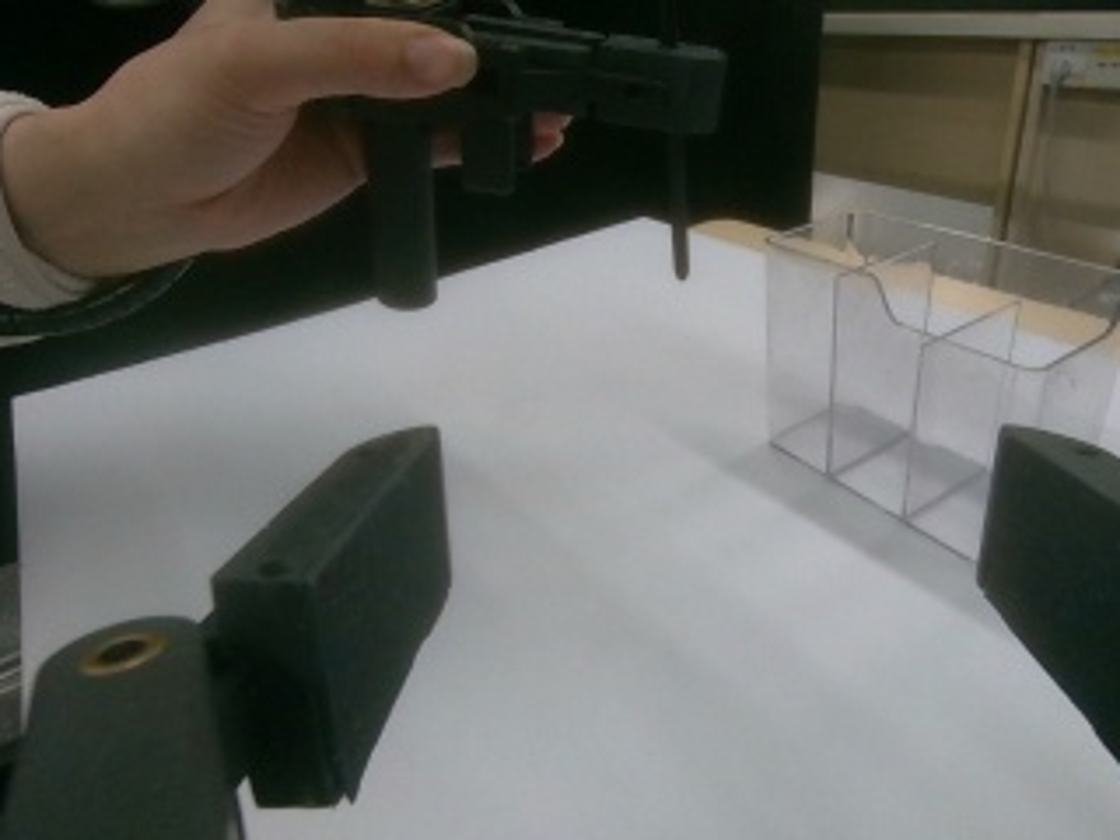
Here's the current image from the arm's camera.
The width of the box at pixel (x=936, y=351) is 13.4 centimetres.
